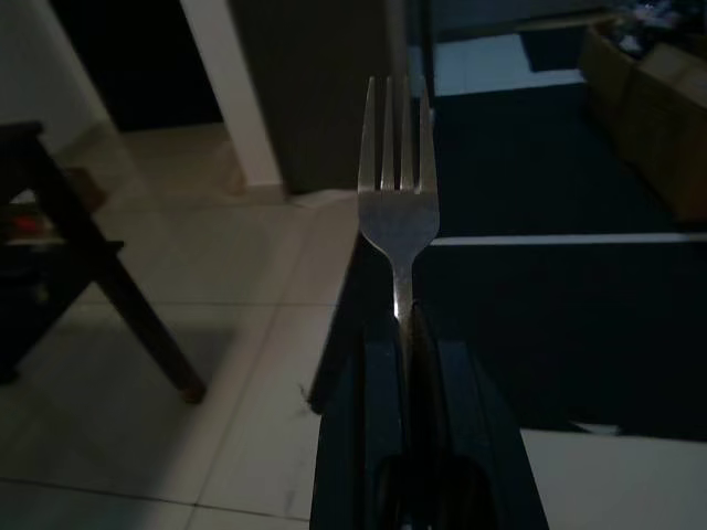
[request] Is the distance from the camera to the fork @ column 397, row 226 smaller than the distance from the camera to the point at column 513, row 460?
[reply] No
[request] How far away does the dark wooden table leg @ column 133, row 309 sit from the point where this was shot?
[reply] Approximately 83.7 centimetres
[request] what depth is the point at column 189, row 459 at
[reply] Approximately 91.7 centimetres
[request] How far into the scene is the point at column 125, row 480, counting from the camera?
[reply] Approximately 90.8 centimetres
[request] 140 centimetres: is the point at column 165, row 356 farther than that from the camera?
[reply] No
[request] What depth would a depth sensor at the camera report for the point at column 183, row 509?
[reply] Approximately 84.4 centimetres
